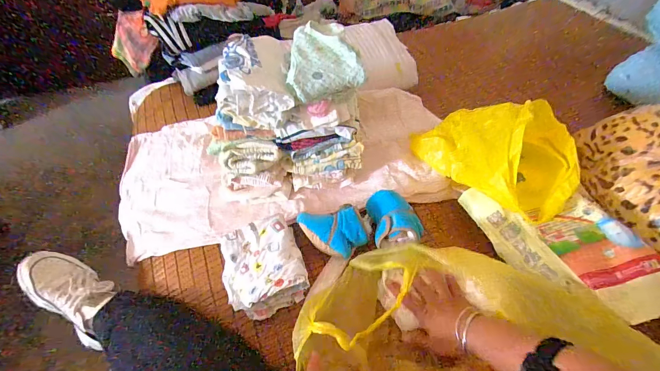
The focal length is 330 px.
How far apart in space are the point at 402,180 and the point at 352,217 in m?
0.180

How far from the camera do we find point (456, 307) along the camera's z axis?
50.6cm

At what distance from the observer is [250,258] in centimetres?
58.4

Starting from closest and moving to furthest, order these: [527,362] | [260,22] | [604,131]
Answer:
[527,362] < [604,131] < [260,22]

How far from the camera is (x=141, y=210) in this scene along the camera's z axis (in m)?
0.758

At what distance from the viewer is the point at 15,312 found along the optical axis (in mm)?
1115

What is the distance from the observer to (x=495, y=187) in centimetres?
56.8

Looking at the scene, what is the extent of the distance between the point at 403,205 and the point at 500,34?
46.47 inches

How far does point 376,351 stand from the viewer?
482mm

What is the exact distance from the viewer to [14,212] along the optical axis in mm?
1170

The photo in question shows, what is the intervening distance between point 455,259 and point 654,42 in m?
0.890

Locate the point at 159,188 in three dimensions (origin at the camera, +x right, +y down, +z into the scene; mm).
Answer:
(-407, 7, 777)

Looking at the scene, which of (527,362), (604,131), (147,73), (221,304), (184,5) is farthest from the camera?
(147,73)

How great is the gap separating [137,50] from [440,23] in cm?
126.4

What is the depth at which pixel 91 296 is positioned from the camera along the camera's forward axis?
2.102 ft

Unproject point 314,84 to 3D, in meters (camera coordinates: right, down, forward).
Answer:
(-0.025, -0.164, 0.526)

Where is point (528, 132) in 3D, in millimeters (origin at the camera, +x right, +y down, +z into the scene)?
(400, -108, 657)

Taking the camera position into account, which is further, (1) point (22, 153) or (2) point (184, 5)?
(1) point (22, 153)

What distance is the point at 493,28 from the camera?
139.9cm

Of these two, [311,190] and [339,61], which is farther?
[311,190]

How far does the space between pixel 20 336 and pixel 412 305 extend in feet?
4.602

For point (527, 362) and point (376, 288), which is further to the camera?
point (376, 288)

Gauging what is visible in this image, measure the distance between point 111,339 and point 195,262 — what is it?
0.613ft
